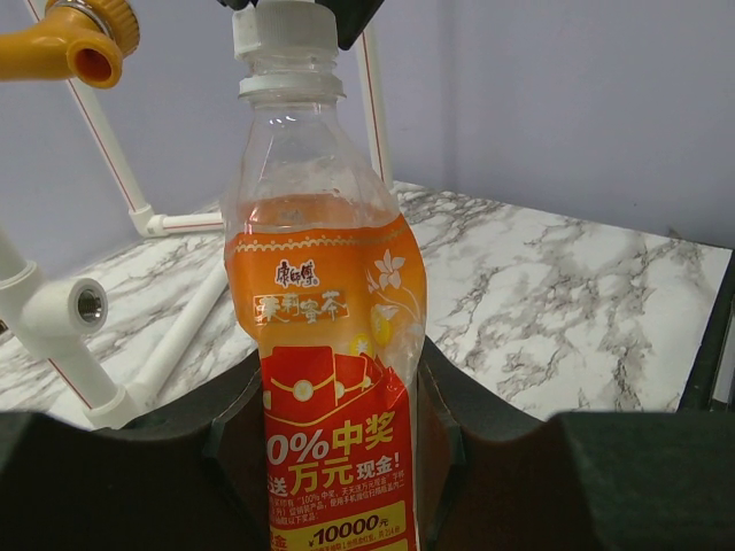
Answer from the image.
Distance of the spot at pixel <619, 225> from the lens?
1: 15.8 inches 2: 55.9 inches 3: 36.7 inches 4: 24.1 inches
4
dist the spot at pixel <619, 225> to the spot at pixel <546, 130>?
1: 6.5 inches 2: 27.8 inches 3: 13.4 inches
1
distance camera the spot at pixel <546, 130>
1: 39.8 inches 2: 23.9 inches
2
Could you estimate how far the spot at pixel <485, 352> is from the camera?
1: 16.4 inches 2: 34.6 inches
1
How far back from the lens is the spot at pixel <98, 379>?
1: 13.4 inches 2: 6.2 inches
1
